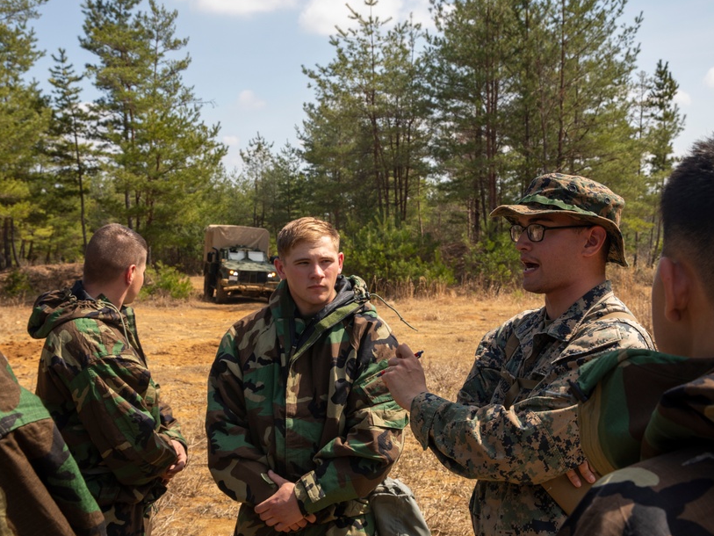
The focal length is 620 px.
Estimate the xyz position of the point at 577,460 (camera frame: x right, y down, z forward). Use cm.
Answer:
(68, 59, 193)

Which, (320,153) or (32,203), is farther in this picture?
(320,153)

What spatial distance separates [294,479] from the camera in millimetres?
2509

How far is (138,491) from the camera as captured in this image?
9.07 ft

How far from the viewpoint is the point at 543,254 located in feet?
7.72

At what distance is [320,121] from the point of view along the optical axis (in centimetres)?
3096

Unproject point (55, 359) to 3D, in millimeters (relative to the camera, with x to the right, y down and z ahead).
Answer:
(-1285, 391, 2627)

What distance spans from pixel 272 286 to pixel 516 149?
33.8 ft

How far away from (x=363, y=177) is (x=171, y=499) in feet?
89.9

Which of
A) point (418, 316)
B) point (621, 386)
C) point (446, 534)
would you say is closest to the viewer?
point (621, 386)

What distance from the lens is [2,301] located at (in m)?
20.1

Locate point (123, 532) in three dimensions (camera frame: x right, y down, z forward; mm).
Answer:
(-1028, 1160, 2717)

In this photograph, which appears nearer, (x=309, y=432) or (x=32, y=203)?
(x=309, y=432)

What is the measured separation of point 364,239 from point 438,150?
20.8 ft

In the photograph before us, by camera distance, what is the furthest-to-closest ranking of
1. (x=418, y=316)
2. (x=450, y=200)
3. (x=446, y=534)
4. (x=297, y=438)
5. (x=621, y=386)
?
(x=450, y=200)
(x=418, y=316)
(x=446, y=534)
(x=297, y=438)
(x=621, y=386)

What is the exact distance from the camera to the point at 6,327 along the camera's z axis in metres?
14.1

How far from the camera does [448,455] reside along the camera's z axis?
6.64ft

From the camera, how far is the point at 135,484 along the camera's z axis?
2.75 m

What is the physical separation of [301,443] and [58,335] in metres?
1.16

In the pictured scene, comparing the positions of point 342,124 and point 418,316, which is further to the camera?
point 342,124

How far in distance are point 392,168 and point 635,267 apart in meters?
11.6

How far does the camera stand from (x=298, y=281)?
9.18ft

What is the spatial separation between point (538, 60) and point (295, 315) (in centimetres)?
2118
